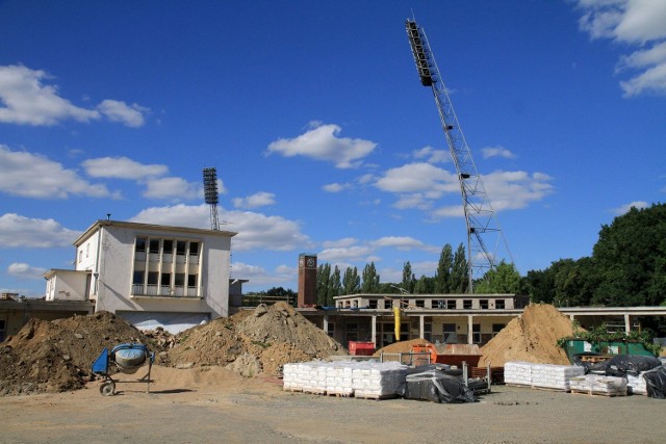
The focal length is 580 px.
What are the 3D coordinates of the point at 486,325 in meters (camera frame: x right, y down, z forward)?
(14.57, 9.87, 54.94)

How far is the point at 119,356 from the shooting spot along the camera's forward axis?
22391 mm

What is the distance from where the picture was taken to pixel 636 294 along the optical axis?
194ft

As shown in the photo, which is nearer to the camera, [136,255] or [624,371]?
[624,371]

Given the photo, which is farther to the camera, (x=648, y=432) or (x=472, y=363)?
(x=472, y=363)

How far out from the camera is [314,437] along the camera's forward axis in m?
13.4

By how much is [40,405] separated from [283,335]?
17380 mm

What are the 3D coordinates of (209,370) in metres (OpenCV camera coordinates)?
(-5.77, 6.97, 27.11)

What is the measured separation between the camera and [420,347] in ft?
97.9

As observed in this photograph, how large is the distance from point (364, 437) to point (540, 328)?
27898 millimetres

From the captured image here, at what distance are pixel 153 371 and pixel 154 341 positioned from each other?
9.30 meters

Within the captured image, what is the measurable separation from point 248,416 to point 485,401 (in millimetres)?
9021

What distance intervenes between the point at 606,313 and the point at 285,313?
26.9m

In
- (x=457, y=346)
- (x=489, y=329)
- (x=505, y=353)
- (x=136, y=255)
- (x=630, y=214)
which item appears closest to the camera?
(x=457, y=346)

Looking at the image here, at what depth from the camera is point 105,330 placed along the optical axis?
106ft

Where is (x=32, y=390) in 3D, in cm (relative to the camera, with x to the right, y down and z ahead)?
(-1176, 661, 2269)

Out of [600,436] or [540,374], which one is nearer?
[600,436]

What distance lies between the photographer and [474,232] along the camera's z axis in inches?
2628

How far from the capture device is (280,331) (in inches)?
1401

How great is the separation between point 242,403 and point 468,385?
345 inches

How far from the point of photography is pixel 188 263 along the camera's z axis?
45.5m

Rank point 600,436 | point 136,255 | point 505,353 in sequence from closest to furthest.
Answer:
point 600,436
point 505,353
point 136,255

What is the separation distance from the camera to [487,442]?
1284 cm
